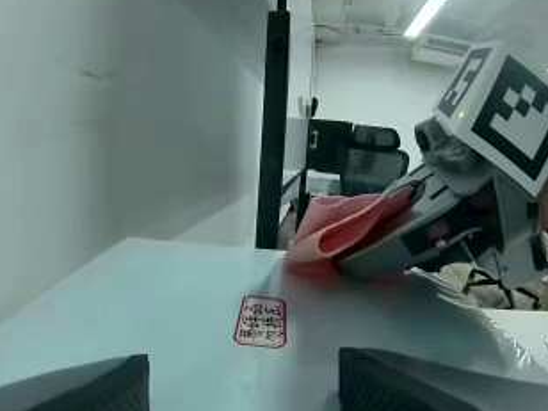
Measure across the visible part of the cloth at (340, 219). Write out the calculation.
True size ≈ 4.1 cm
Endpoints: (322, 198), (359, 241)
Size in pixels = sqrt((359 - 322)^2 + (241 - 198)^2) = 57 px
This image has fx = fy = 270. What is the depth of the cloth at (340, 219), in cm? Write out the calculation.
Depth = focal length * true size / size in pixels = 270 * 4.1 / 57 = 19.4 cm
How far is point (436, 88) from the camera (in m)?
4.017
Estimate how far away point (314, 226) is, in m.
0.190
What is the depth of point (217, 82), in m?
0.869
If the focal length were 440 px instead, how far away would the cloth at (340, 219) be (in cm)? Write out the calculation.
Depth = focal length * true size / size in pixels = 440 * 4.1 / 57 = 31.6 cm
